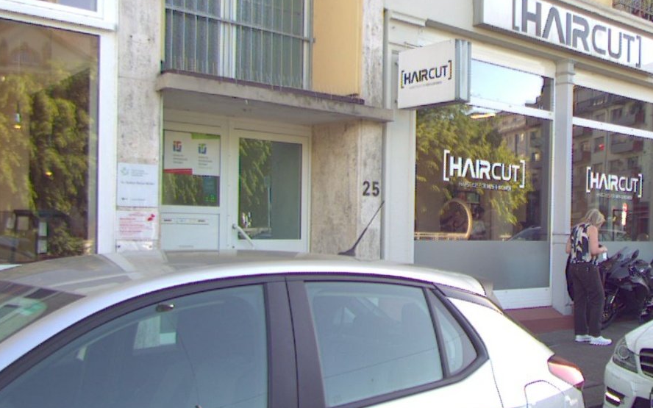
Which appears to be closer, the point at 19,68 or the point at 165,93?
the point at 165,93

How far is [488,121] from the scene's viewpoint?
1586 cm

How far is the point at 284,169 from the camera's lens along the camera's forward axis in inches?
352

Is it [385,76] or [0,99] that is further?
[0,99]

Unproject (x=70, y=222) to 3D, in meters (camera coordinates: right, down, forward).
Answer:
(-2.50, 0.18, 7.48)

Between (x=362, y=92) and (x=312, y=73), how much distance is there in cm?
88

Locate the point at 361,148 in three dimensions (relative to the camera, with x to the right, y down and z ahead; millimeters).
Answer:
(382, -565, 7748)

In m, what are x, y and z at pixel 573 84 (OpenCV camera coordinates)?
(3.42, -1.59, 9.86)

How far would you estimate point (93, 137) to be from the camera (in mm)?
6433

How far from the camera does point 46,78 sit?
8210 mm

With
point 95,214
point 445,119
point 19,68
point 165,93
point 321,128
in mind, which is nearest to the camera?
point 95,214

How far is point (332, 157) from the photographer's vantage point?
26.6ft

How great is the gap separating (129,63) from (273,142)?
3065 millimetres

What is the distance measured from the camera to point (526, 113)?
31.7 ft

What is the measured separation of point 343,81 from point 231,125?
127cm

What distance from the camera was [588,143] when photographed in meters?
14.8

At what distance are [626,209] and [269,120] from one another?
833 centimetres

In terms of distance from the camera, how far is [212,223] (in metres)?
7.70

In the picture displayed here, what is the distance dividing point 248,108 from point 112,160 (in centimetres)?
166

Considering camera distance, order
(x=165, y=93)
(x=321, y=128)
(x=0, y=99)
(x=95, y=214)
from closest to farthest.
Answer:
(x=95, y=214) → (x=165, y=93) → (x=321, y=128) → (x=0, y=99)

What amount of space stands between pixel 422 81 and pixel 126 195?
10.6 feet

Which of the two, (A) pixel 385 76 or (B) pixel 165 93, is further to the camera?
(A) pixel 385 76

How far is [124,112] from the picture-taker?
20.6 feet
